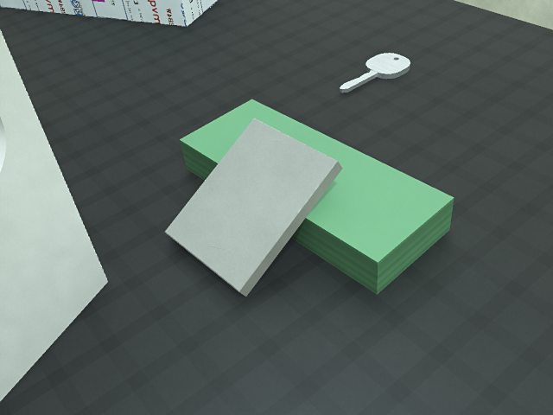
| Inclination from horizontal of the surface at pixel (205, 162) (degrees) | 90 |
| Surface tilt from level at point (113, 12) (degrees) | 90 |
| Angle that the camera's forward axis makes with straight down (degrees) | 49 |
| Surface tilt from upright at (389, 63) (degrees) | 89 |
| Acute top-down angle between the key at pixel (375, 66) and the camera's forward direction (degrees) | 56 |
